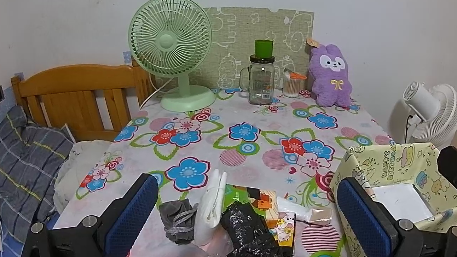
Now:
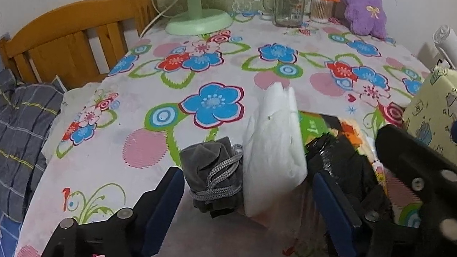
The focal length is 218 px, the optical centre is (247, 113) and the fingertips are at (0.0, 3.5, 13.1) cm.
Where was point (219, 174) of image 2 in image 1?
[179, 219]
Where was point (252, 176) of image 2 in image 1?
[196, 221]
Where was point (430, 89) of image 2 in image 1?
[345, 165]
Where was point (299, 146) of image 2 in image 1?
[218, 208]
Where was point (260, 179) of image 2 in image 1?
[199, 224]
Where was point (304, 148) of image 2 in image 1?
[222, 209]
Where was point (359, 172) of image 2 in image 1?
[253, 225]
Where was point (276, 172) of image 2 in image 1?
[202, 220]
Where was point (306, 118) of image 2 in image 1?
[235, 190]
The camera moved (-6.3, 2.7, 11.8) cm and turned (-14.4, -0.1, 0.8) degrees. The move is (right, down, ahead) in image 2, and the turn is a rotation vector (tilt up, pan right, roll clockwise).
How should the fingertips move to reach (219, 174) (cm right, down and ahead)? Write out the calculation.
In image 1: (179, 219)
Lens distortion: too large to triangulate
Depth ≈ 15.2 cm
Right of the camera ≈ -2.0 cm
Down from the camera ≈ 4.4 cm
From the fingertips = (right, down, depth) - fingertips = (-2.0, 4.4, 15.2) - (0.0, 3.5, 13.1) = (-2.0, 0.9, 2.1) cm
Between the fingers? no
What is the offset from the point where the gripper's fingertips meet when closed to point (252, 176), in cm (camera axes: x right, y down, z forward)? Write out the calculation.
In image 1: (196, 221)
Lens distortion: too large to triangulate
Depth ≈ 14.4 cm
Right of the camera ≈ 0.4 cm
Down from the camera ≈ 4.3 cm
From the fingertips = (right, down, depth) - fingertips = (0.4, 4.3, 14.4) - (0.0, 3.5, 13.1) = (0.4, 0.8, 1.3) cm
Between the fingers? maybe
